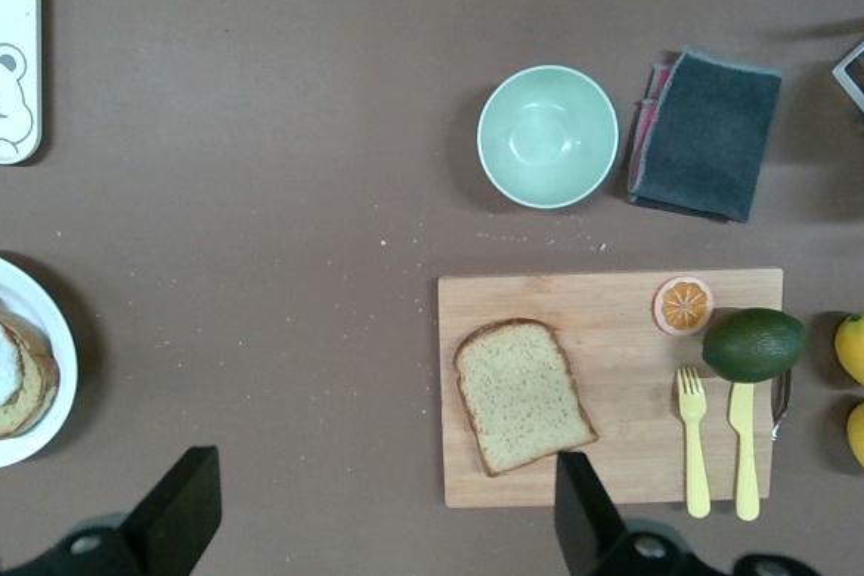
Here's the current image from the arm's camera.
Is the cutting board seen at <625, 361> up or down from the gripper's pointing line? down
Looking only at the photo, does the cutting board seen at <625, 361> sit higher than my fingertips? yes
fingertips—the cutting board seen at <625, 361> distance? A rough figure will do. 0.44 m
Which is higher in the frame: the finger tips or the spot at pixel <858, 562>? the finger tips
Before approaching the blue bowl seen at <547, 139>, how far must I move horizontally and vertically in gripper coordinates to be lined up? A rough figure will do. right: 0.12 m and up: 0.12 m
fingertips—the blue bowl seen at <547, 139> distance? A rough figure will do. 0.41 m
